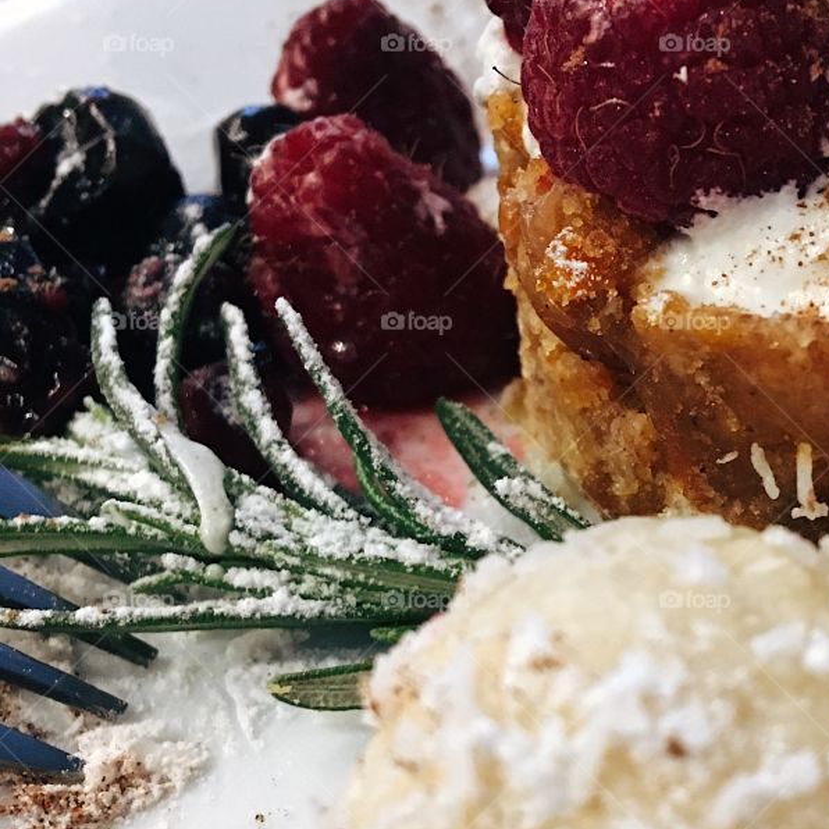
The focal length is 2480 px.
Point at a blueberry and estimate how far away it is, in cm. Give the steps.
Location: (102, 182)
Opposite edges: (99, 281), (103, 86)
Size in the image = √((103 - 99)² + (281 - 86)²) = 195 px
Physical size ≈ 1.4 cm
Distance = focal length × physical size / size in the image = 2480 × 1.4 / 195 = 17.8 cm
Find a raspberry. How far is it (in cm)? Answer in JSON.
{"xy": [685, 49], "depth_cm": 13.4}
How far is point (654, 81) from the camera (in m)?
0.13
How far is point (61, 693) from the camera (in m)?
0.15
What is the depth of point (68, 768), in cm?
14.4
